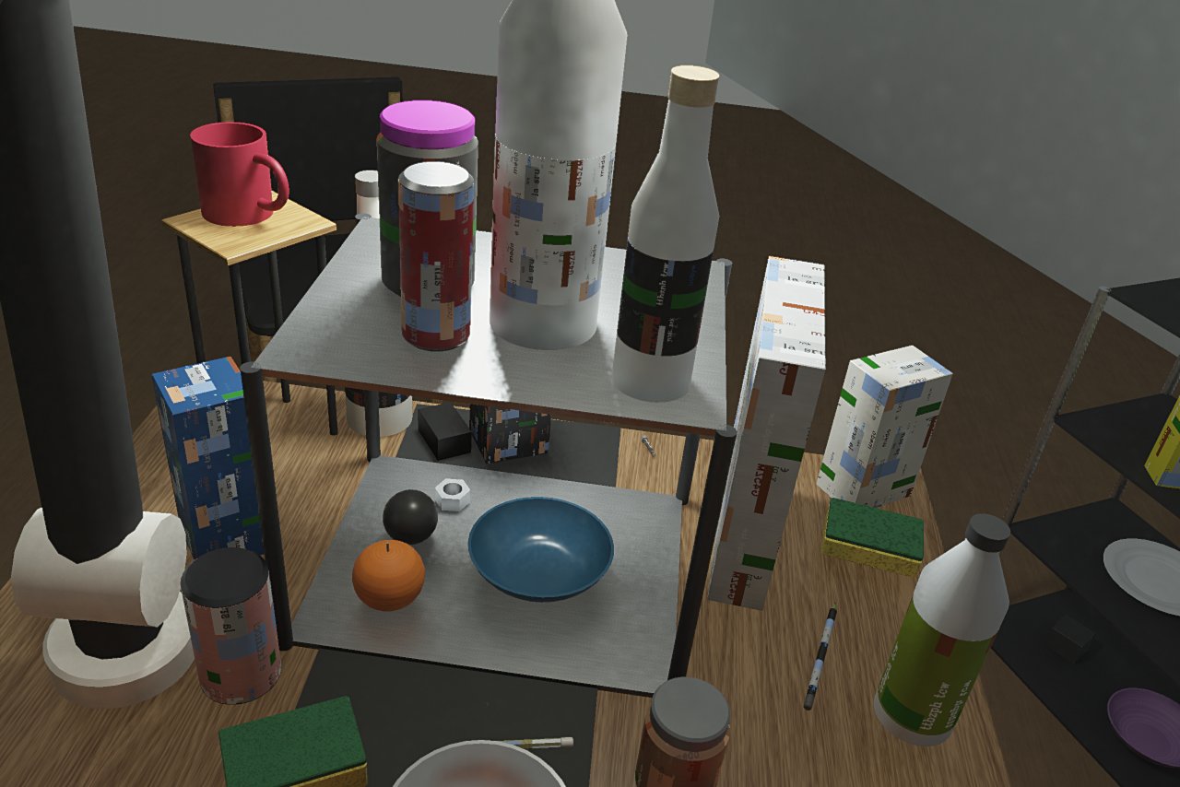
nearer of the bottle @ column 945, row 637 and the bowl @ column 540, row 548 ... The bottle
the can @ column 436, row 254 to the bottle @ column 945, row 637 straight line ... 49.2 centimetres
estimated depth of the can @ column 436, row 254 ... 70.7 centimetres
